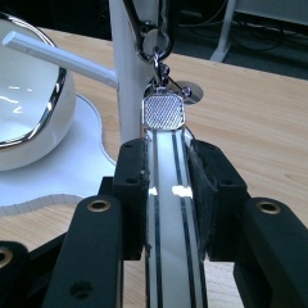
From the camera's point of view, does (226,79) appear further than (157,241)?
Yes

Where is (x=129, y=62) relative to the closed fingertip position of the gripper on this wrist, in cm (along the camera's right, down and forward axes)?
(-1.4, -4.3, -0.7)

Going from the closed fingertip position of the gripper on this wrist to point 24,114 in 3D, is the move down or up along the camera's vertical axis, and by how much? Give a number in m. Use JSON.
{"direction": "up", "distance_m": 0.047}

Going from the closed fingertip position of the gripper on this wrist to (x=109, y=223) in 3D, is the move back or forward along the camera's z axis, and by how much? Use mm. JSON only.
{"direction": "back", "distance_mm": 46}

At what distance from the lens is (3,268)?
0.055 metres

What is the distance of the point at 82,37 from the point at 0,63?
21.3cm

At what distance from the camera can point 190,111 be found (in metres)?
0.330

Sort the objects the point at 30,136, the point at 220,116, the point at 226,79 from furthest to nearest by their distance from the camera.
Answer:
the point at 226,79, the point at 220,116, the point at 30,136

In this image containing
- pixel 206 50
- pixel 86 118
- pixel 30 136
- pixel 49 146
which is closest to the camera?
pixel 30 136

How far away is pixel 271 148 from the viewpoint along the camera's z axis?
0.965ft

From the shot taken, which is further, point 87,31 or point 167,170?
point 87,31

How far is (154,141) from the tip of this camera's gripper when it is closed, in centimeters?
1.5

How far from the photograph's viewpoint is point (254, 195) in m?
0.255

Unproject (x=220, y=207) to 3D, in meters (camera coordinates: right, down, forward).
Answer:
(0.018, 0.015, 0.078)

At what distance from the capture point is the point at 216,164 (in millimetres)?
88

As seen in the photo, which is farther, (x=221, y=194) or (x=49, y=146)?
(x=49, y=146)

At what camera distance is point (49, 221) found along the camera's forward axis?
23.4 cm

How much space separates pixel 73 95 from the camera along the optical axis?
0.243 m

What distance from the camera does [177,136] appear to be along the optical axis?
0.357ft

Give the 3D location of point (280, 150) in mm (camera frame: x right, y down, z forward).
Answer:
(131, -3, 293)

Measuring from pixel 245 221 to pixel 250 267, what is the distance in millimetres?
12

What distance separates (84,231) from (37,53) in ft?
0.277

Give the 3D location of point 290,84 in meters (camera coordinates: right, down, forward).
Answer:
(0.178, -0.091, 0.369)

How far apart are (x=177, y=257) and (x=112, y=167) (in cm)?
18.9

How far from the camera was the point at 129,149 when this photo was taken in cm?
10.0

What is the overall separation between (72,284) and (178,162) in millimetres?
58
